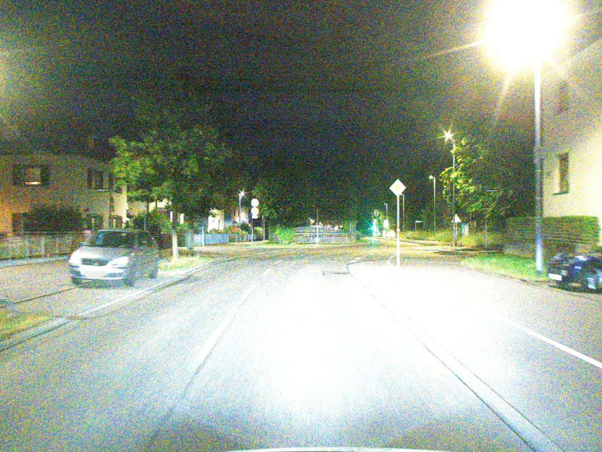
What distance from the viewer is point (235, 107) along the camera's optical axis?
32.5 metres

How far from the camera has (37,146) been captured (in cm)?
3886

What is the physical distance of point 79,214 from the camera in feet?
119

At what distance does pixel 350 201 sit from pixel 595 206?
5083 cm

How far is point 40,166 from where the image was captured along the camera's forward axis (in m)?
38.7

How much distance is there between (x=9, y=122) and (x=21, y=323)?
34.3 m

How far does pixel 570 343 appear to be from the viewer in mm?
7418

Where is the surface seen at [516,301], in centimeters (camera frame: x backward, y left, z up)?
(-1128, -403, -135)

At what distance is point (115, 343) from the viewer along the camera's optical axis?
8.06 m

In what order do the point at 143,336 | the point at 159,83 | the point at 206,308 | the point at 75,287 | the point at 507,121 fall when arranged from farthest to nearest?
1. the point at 507,121
2. the point at 159,83
3. the point at 75,287
4. the point at 206,308
5. the point at 143,336

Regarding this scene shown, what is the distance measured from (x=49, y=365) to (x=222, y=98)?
28511mm

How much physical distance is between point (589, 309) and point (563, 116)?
14.8 metres

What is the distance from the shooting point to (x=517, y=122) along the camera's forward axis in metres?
37.7

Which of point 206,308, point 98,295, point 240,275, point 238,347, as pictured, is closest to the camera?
point 238,347

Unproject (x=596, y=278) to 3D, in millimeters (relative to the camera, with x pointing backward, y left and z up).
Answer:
(-13025, -6399, -1081)

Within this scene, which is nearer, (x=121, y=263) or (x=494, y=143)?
(x=121, y=263)

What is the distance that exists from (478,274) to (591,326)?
8404mm

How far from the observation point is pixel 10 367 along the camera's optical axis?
6.81 metres

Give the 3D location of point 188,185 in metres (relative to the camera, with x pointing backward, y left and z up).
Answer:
(-23.69, 4.36, 1.52)

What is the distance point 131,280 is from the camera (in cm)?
1632

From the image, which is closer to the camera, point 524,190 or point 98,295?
point 98,295

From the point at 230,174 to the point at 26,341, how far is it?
93.6 ft

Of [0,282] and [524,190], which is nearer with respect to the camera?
[0,282]
